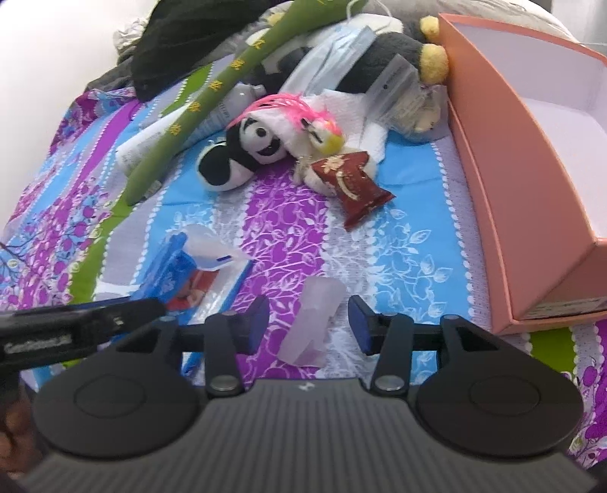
Tell me the distance from the viewpoint to point (464, 278). Report lengths in inches. Answer: It's 7.1 in away.
So how far is point (84, 289) from point (250, 215)? Report lengths in inches. Answer: Close to 8.8 in.
Estimate the distance that separates point (261, 202) and point (464, 278). Report lengths in inches. Answer: That's roughly 7.5 in.
